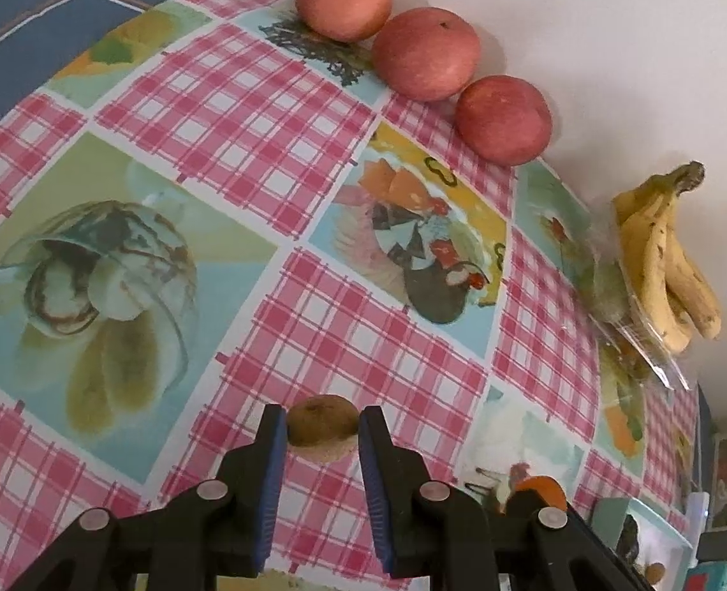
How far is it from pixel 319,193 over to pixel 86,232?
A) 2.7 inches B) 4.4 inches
B
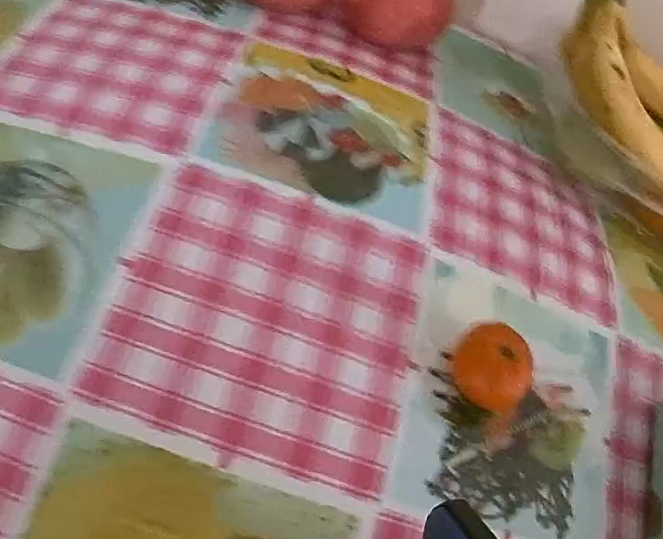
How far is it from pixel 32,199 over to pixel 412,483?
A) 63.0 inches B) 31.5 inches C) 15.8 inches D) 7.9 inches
D
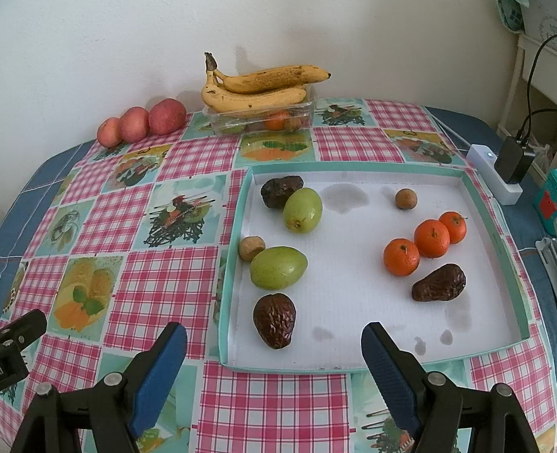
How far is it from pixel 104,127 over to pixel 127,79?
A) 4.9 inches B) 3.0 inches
A
